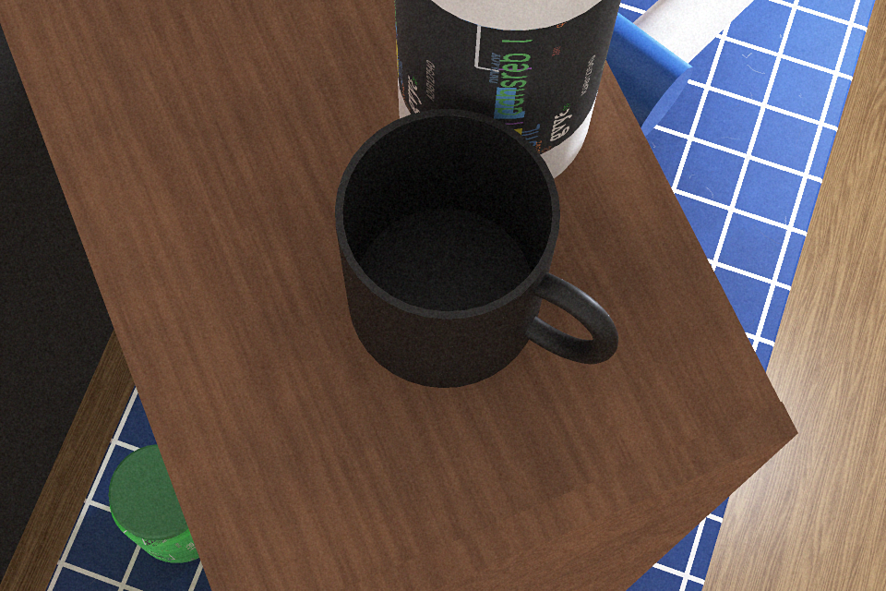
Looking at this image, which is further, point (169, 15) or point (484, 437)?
point (169, 15)

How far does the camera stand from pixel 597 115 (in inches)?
26.43

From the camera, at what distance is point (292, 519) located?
0.61 m

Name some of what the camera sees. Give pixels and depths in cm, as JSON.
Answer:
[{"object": "mug", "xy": [455, 249], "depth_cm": 64.6}]

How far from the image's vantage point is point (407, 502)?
0.61 m

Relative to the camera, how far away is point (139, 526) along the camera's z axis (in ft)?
3.80

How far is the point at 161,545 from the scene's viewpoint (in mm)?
1173

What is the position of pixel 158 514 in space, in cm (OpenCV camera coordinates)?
(-22.7, 17.4, 116.2)

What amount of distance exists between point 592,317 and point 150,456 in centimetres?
69.8

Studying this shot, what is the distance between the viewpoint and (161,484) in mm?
1169

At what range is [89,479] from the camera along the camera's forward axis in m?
2.20

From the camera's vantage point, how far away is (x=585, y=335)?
638 millimetres

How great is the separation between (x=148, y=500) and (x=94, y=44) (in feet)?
1.85

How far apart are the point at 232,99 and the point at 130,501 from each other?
0.57 metres

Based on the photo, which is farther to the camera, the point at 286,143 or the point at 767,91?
the point at 767,91

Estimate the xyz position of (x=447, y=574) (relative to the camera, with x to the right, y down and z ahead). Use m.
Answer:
(0.002, 0.116, 0.605)

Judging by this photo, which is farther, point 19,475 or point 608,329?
point 19,475

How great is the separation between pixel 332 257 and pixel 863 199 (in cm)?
186.3
